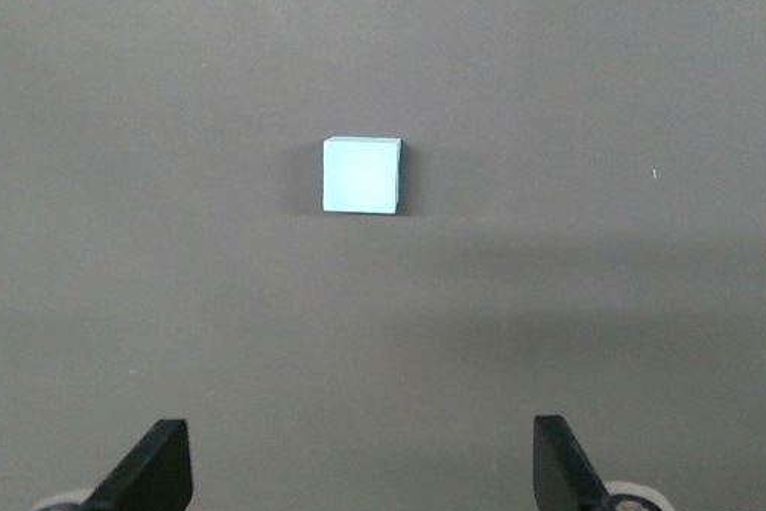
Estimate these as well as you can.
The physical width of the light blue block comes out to 60 millimetres.
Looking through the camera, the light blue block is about 481 millimetres away.
